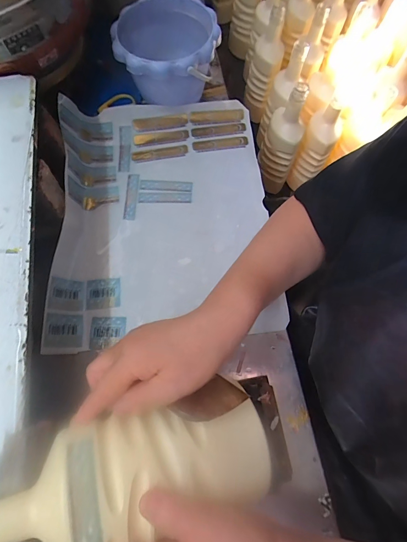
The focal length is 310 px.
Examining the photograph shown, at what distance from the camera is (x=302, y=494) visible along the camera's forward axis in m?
0.39

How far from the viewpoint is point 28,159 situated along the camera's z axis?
355 mm

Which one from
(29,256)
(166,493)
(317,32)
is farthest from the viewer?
(317,32)

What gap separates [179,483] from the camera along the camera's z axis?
239 millimetres

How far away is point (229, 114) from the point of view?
535 millimetres

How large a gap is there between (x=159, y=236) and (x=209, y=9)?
0.34 metres

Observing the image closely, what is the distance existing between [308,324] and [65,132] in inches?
17.76

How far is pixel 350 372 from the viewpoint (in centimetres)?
29.1

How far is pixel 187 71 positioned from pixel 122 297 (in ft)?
1.07

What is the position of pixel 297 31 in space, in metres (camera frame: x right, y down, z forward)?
(0.246, -0.625, 0.812)

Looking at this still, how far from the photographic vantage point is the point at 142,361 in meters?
0.25

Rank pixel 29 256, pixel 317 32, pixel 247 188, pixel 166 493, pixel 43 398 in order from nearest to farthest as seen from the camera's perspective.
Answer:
pixel 166 493 → pixel 29 256 → pixel 43 398 → pixel 247 188 → pixel 317 32

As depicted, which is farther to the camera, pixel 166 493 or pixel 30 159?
pixel 30 159

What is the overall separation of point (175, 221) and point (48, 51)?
0.27 m

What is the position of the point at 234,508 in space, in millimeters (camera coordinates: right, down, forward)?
(24, 180, 236)

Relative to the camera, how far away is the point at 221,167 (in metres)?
0.51

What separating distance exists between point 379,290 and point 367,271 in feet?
0.07

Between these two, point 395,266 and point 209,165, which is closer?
point 395,266

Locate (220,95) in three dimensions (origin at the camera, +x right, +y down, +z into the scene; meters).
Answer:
(0.030, -0.316, 0.562)

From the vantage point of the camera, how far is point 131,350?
0.26 m

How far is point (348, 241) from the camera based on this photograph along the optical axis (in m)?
0.30

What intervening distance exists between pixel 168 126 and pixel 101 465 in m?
0.49

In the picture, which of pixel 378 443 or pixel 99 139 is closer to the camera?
pixel 378 443
